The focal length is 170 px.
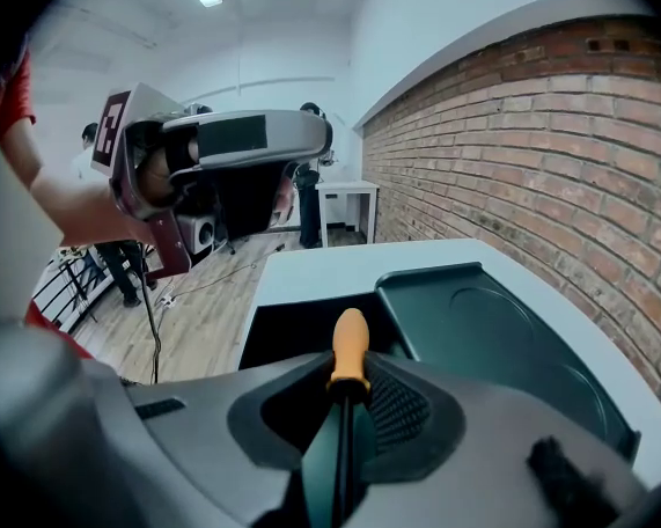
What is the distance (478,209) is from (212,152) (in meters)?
0.769

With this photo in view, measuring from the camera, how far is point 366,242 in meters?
2.227

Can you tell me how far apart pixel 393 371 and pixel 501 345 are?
0.100 m

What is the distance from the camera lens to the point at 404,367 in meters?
0.075

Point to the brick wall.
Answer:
(555, 146)

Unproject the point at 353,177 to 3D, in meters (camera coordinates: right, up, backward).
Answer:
(0.311, 1.222, -2.319)

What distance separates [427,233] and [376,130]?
4.244 ft

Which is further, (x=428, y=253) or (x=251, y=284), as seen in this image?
(x=251, y=284)

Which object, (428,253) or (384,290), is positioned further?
(428,253)

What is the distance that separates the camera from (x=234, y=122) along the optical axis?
72mm

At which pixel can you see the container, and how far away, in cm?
(284, 320), 16.1 cm

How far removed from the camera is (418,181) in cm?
91.2

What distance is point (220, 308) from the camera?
1.250 m

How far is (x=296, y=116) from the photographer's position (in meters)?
0.078

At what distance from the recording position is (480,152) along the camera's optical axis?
0.443 m

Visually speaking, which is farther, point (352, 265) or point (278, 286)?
point (352, 265)

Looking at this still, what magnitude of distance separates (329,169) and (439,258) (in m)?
2.329

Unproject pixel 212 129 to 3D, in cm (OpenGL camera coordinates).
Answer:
(-6.4, 7.1, -7.1)

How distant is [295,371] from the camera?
0.073 metres
